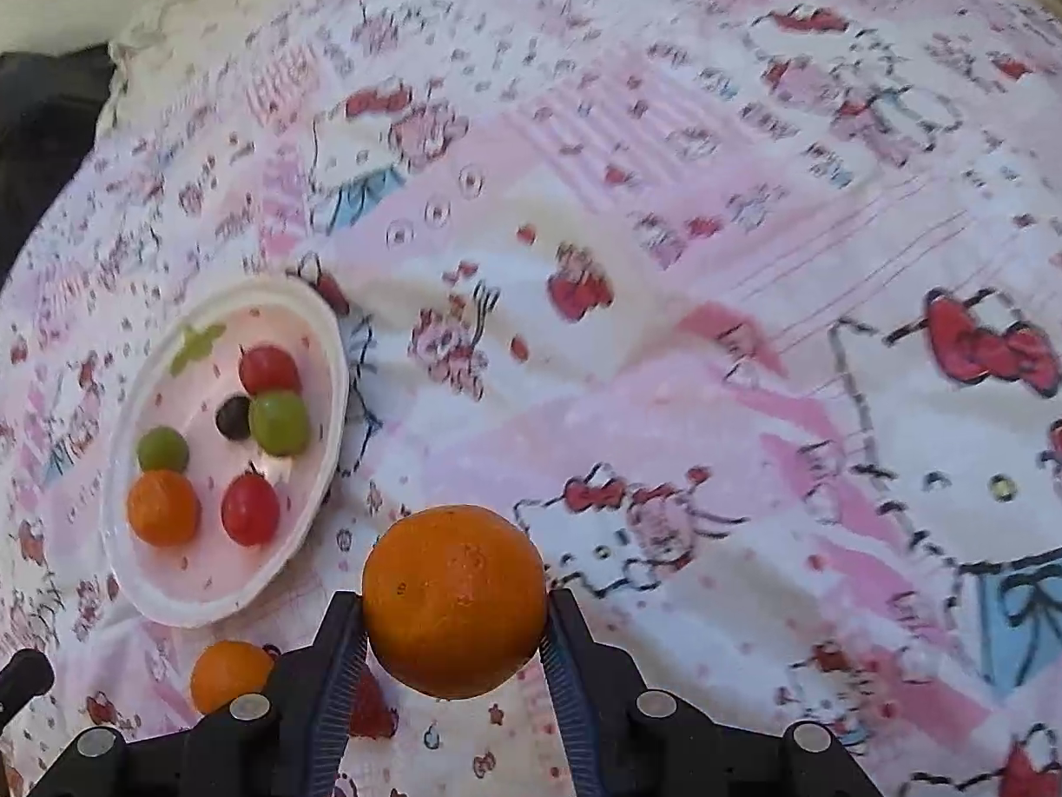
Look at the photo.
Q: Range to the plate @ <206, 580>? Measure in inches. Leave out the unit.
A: 10.2
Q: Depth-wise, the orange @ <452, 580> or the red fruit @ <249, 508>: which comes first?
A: orange
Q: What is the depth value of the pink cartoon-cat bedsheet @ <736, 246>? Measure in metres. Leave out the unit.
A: 0.161
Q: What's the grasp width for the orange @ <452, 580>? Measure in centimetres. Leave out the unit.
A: 4.0
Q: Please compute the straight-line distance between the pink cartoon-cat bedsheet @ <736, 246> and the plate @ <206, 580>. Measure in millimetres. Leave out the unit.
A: 287
